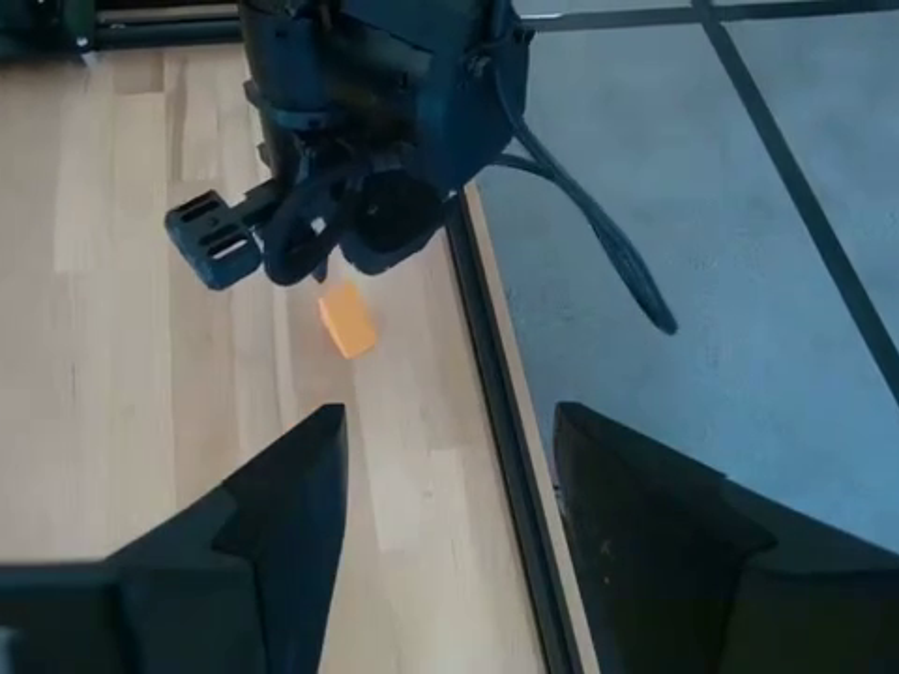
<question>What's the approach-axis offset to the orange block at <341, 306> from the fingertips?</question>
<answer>Close to 38.5cm.</answer>
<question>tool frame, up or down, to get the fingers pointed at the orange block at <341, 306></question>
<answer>It's down in the gripper's frame.</answer>
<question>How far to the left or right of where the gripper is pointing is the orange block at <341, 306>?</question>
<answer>My estimate is 5.0cm to the left.</answer>
